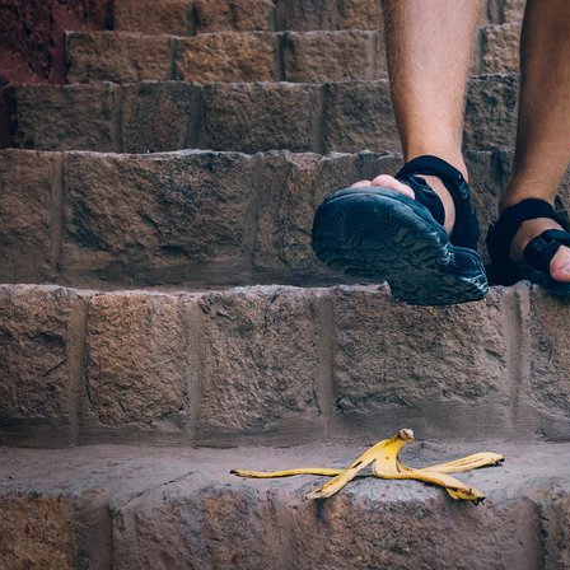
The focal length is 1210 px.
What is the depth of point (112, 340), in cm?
142.8
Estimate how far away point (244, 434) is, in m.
1.411
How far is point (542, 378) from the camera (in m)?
1.392
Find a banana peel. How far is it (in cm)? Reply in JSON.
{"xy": [392, 470], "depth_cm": 125.1}
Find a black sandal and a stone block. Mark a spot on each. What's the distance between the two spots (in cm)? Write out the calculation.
Black sandal: at (405, 237), depth ≈ 122.6 cm
Stone block: at (158, 218), depth ≈ 160.3 cm
Gap across the image ≈ 31.5 cm
Depth gap = 160.3 − 122.6 = 37.7 cm
Distance = √(gap across the image² + depth gap²) = √(31.5² + 37.7²) = 49.1 cm
